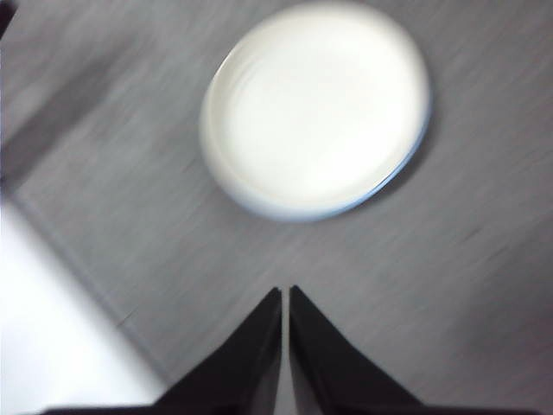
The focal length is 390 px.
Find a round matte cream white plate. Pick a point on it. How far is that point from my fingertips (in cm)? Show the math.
Where the fingertips would meet: at (286, 299), depth ~ 12.3 cm
Round matte cream white plate: at (315, 108), depth ~ 39.1 cm
Ahead = object depth - fingertip depth = 39.1 - 12.3 = 26.8 cm
Right of the fingertips ~ 3.2 cm
Down from the fingertips ~ -12.8 cm
Total distance = sqrt(ahead**2 + right**2 + down**2) = sqrt(26.8**2 + 3.2**2 + (-12.8)**2) = 29.9 cm
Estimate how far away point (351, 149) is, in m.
0.364
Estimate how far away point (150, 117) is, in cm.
44.4
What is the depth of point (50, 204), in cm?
43.4
